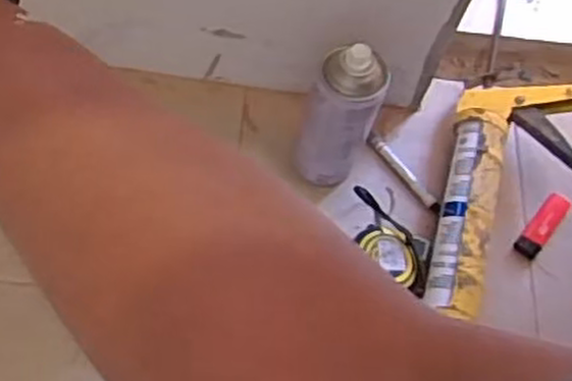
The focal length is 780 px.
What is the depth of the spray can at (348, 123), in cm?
73.9
